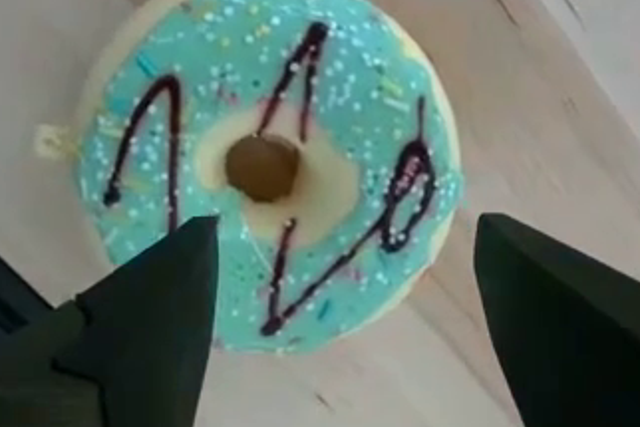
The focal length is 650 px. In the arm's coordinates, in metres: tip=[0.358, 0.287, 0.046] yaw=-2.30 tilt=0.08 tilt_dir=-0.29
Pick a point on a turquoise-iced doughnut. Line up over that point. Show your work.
Turquoise-iced doughnut: at (271, 153)
Spot straight below the gripper: (357, 205)
Offset right in the picture ~ -0.017 m
Offset up in the picture ~ 0.009 m
Picture right, in the arm's axes = (cos(yaw), sin(yaw)) = (cos(-2.30), sin(-2.30)) = (-0.666, -0.746)
Picture up, in the arm's axes = (-sin(yaw), cos(yaw)) = (0.746, -0.666)
Move = offset right * picture right + offset up * picture up = -0.017 * (-0.666, -0.746) + 0.009 * (0.746, -0.666) = (0.018, 0.007) m
Target = tip + move = (0.358, 0.287) + (0.018, 0.007) = (0.376, 0.294) m
Distance to move = sqrt(0.018**2 + 0.007**2) = 0.019 m
Lined up already (within 0.02 m)? 0.019 < 0.02, so yes
